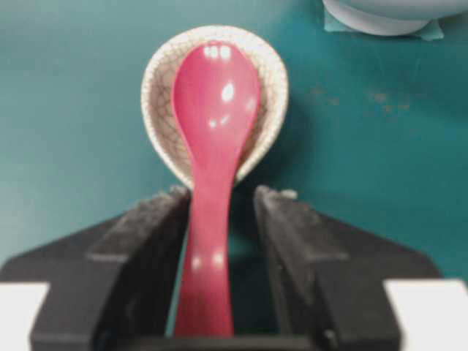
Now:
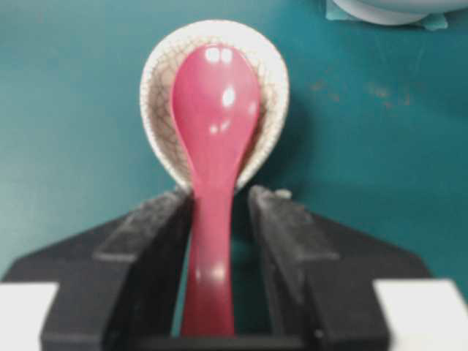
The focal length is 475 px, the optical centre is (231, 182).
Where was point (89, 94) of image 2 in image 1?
[91, 99]
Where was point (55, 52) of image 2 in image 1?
[58, 59]
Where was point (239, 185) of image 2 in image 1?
[238, 178]
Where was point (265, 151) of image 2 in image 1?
[265, 146]
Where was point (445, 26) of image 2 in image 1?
[441, 37]
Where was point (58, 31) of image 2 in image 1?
[62, 41]
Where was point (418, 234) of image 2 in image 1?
[421, 233]
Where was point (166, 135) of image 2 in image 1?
[166, 134]
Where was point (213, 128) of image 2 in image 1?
[213, 122]
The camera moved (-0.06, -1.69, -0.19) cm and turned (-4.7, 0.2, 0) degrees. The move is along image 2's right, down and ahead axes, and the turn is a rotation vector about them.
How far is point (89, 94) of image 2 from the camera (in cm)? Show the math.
Same point in image 1: (91, 99)
Lens distortion: small
Without the rotation = (91, 99) rotated by (4.7, -0.2, 0) degrees = (87, 58)
Shift in y = 58 - 94 = -36 px
Pixels from centre = 58 - 182 = -124 px
Depth = (focal length · move down - pixels from centre · move ahead) / shift = (475 · (-1.69) - (-124) · (-0.19)) / (-36) = (-802.75 - 23.56) / (-36) = -826.31 / (-36) = 23.0 cm
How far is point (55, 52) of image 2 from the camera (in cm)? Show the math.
Same point in image 1: (58, 59)
Lens distortion: small
Without the rotation = (58, 59) rotated by (4.7, -0.2, 0) degrees = (52, 16)
Shift in y = 16 - 52 = -36 px
Pixels from centre = 16 - 182 = -166 px
Depth = (focal length · move down - pixels from centre · move ahead) / shift = (475 · (-1.69) - (-166) · (-0.19)) / (-36) = (-802.75 - 31.54) / (-36) = -834.29 / (-36) = 23.2 cm
